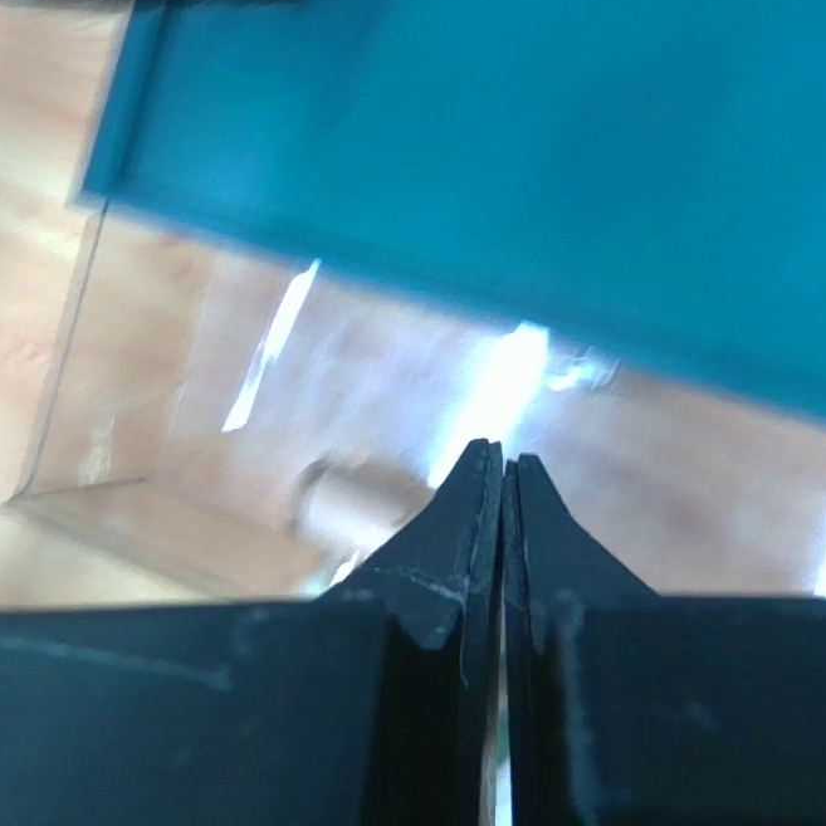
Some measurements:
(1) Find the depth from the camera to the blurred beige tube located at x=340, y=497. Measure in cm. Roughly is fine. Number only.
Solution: 35
